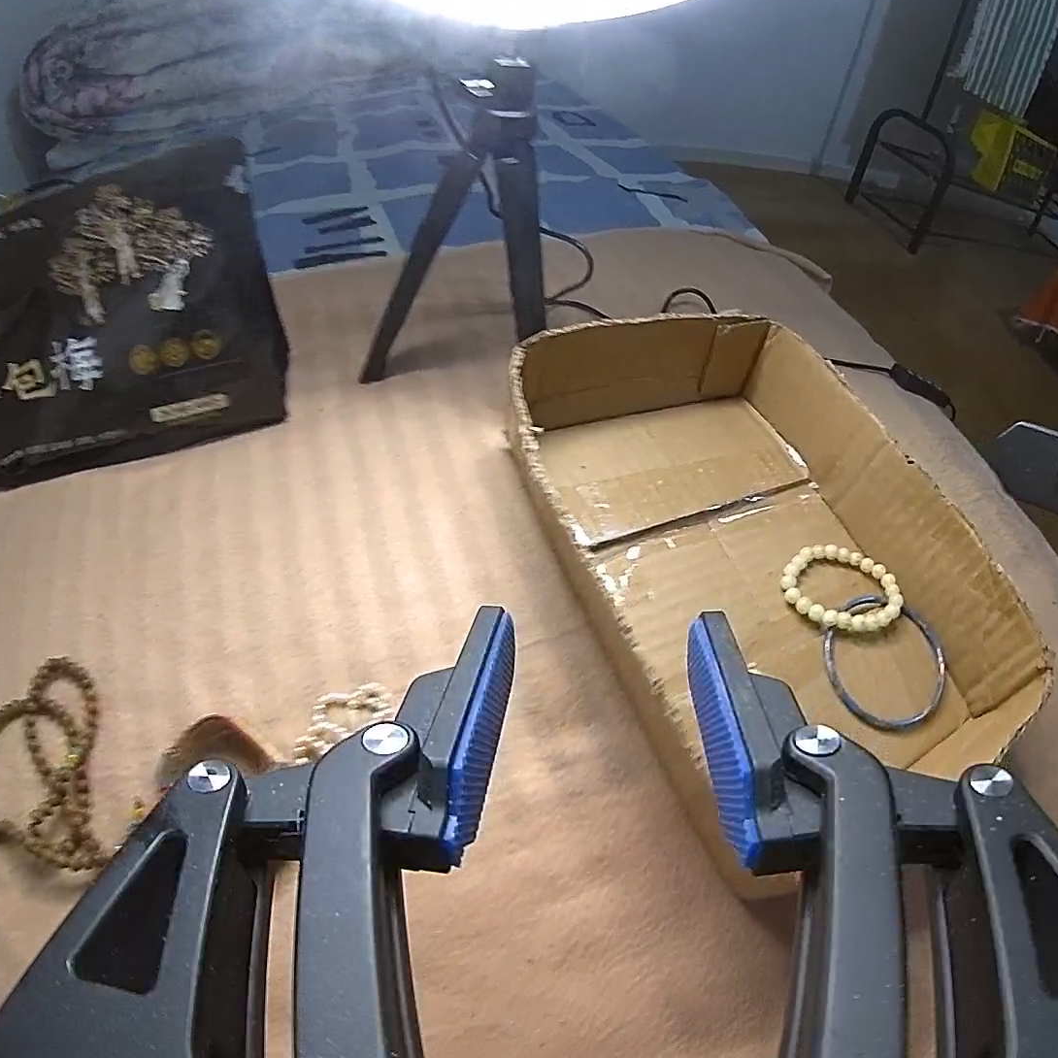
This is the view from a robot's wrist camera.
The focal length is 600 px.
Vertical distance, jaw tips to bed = 0.117 meters
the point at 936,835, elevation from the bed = 0.169 meters
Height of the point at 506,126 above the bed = 0.158 meters
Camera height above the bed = 0.235 meters
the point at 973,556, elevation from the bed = 0.056 meters
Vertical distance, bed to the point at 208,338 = 0.061 meters
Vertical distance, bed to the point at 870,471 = 0.041 meters
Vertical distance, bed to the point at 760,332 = 0.057 meters
